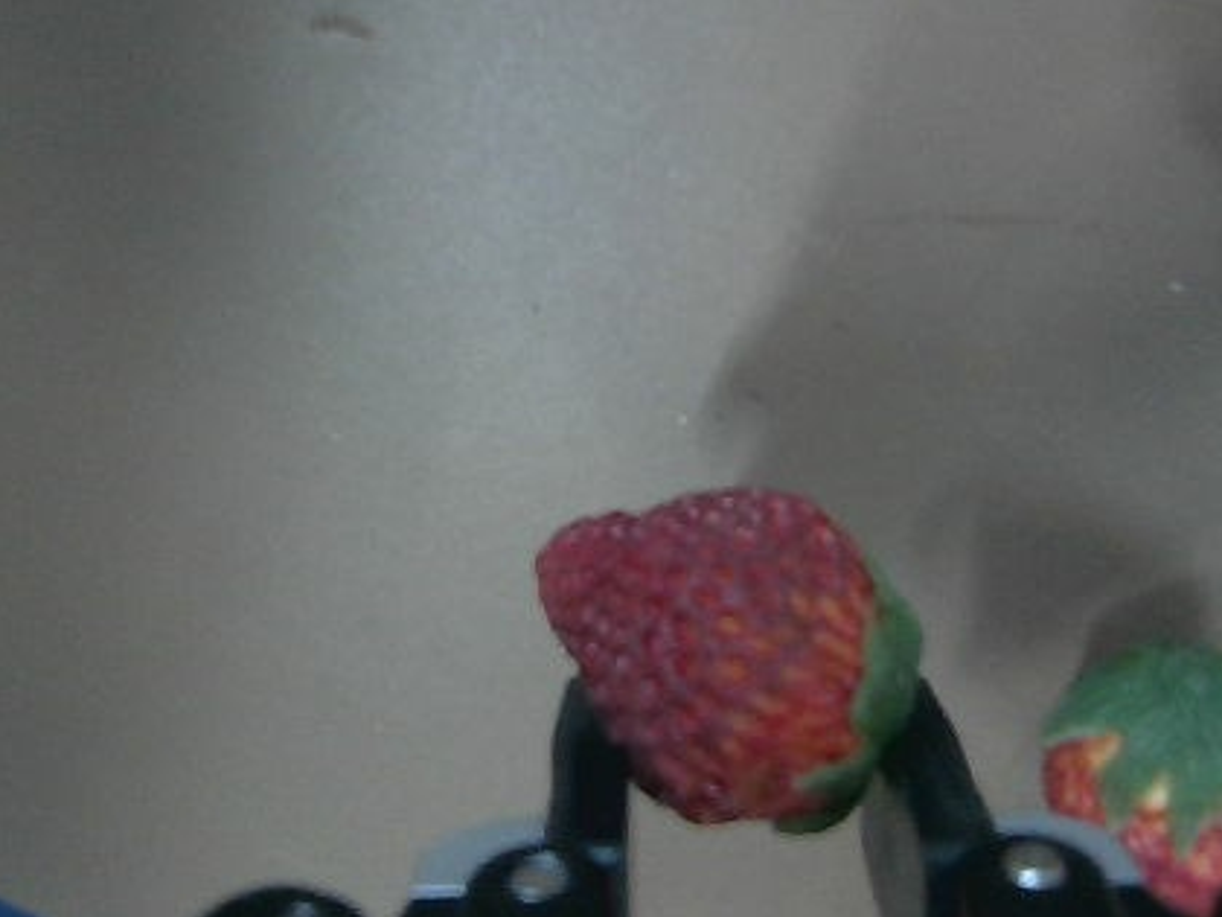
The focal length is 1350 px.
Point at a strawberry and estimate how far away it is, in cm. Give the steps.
Position in the image: (740, 647)
Edges: (673, 502), (833, 822)
Span in pixels = sqrt((833 - 673)^2 + (822 - 502)^2) = 358 px
Actual span: about 3.3 cm
Distance = focal length * actual span / span in pixels = 1350 * 3.3 / 358 = 12.4 cm
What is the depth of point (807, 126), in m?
0.155
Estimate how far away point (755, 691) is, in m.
0.119
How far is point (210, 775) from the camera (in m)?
0.202
